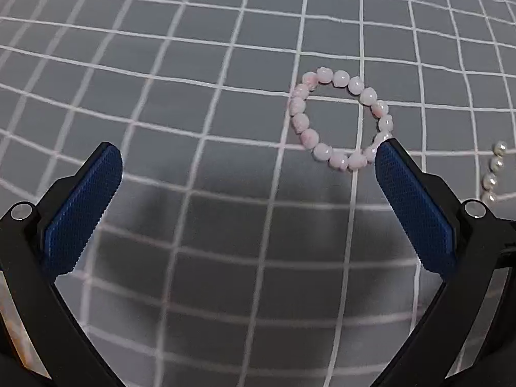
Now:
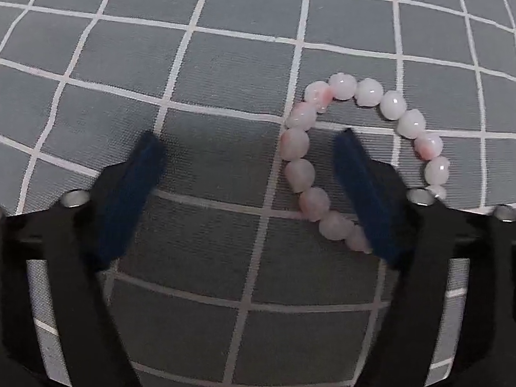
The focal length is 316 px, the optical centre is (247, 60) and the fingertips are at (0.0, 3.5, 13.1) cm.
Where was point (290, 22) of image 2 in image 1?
[292, 40]
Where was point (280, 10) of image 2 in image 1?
[285, 33]
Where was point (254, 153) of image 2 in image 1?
[273, 113]
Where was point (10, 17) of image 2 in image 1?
[97, 37]
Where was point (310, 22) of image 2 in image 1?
[304, 40]
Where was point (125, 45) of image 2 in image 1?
[190, 55]
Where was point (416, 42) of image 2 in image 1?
[375, 49]
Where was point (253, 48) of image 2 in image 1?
[270, 55]
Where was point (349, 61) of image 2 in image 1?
[329, 62]
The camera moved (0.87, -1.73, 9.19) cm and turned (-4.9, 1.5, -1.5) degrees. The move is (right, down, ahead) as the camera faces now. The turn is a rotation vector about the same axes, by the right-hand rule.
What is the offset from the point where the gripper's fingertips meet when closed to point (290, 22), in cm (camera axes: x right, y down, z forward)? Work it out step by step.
In image 1: (292, 40)
Lens distortion: small
Without the rotation = (292, 40) rotated by (4.9, -1.5, 1.5) degrees = (285, 14)
Disparity in y = 14 - 22 = -8 px, too small to triangulate
Depth by eye ≈ 14.7 cm
Right of the camera = (x - centre x) · depth / focal length = (290 - 247) · 14.7 / 316 = 2.0 cm
Down from the camera = (y - centre y) · depth / focal length = (22 - 60) · 14.7 / 316 = -1.8 cm
From the fingertips = (right, down, depth) - fingertips = (2.0, -1.8, 14.7) - (0.0, 3.5, 13.1) = (2.0, -5.3, 1.6) cm
Between the fingers? no
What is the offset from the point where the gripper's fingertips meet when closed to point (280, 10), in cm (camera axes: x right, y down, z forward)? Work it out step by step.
In image 1: (285, 33)
Lens distortion: small
Without the rotation = (285, 33) rotated by (4.9, -1.5, 1.5) degrees = (278, 7)
Disparity in y = 7 - 10 = -3 px, too small to triangulate
Depth by eye ≈ 15.0 cm
Right of the camera = (x - centre x) · depth / focal length = (280 - 247) · 15.0 / 316 = 1.6 cm
Down from the camera = (y - centre y) · depth / focal length = (10 - 60) · 15.0 / 316 = -2.4 cm
From the fingertips = (right, down, depth) - fingertips = (1.6, -2.4, 15.0) - (0.0, 3.5, 13.1) = (1.6, -5.9, 1.9) cm
Between the fingers? no
